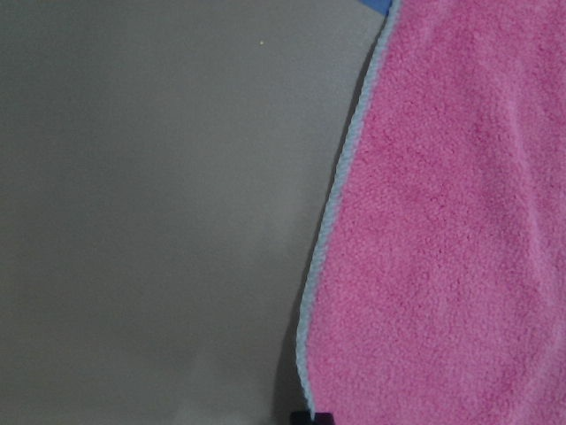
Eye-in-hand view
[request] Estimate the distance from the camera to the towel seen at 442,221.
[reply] approx. 0.182 m
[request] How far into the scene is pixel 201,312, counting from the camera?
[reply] approx. 0.156 m
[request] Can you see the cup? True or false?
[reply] false
